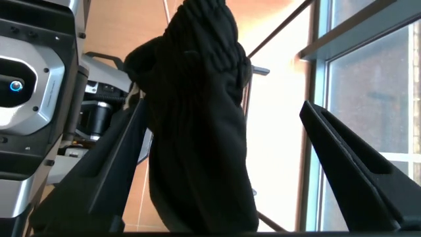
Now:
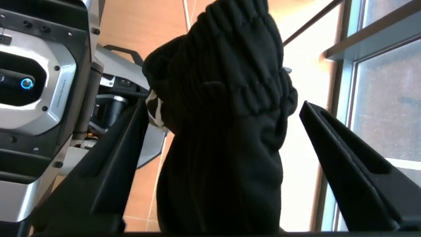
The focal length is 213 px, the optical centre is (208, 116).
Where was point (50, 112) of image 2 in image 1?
[40, 112]
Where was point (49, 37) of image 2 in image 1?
[36, 41]
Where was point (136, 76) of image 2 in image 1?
[119, 82]
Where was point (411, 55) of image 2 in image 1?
[373, 53]
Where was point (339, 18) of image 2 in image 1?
[310, 22]
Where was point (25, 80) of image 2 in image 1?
[14, 83]
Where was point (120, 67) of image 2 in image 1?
[103, 73]
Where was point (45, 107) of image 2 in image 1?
[36, 107]
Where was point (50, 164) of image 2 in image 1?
[42, 162]
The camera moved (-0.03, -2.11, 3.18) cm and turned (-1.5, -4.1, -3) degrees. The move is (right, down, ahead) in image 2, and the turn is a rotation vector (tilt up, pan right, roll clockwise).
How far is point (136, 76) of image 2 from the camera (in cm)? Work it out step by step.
Same point in image 1: (119, 82)
Lens distortion: small
Without the rotation = (119, 82) rotated by (1.5, 4.1, 3) degrees = (138, 73)
Shift in y = 73 - 76 = -3 px, too small to triangulate
Depth by eye ~ 91.7 cm
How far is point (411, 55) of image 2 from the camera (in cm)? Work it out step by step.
Same point in image 1: (373, 53)
Lens distortion: small
Without the rotation = (373, 53) rotated by (1.5, 4.1, 3) degrees = (404, 53)
Shift in x = 404 - 411 = -7 px, too small to triangulate
Depth by eye ~ 96.0 cm
